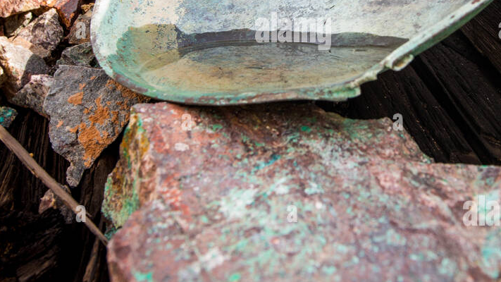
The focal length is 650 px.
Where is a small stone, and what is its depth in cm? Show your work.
Location: (85, 115)
Endpoints: (72, 186), (95, 68)
Span in the image = √((95 - 72)² + (186 - 68)²) = 120 px
Actual span ≈ 9.3 cm
Depth = focal length · actual span / span in the image = 650 · 9.3 / 120 = 50.4 cm
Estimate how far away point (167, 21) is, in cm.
48.6
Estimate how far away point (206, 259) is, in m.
0.326
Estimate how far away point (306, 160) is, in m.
0.381
